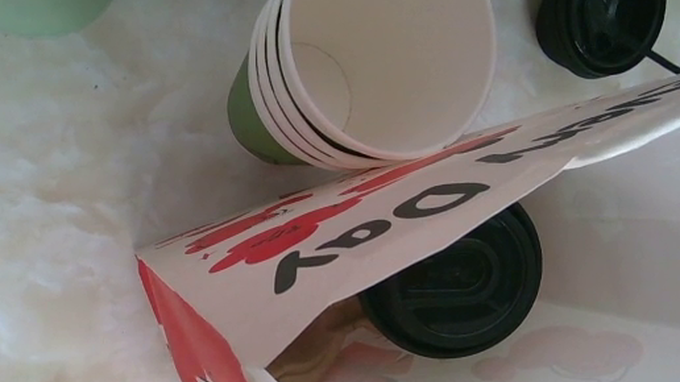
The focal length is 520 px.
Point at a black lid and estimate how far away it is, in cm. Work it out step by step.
Pixel: (456, 302)
Edge pixels: (390, 340), (541, 253)
Size in pixels = √((541 - 390)² + (340 - 253)²) = 174 px
True size ≈ 9.4 cm
Distance = focal length × true size / size in pixels = 520 × 9.4 / 174 = 28.1 cm
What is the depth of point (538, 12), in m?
0.386
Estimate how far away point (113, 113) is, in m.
0.310
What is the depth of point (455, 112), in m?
0.215
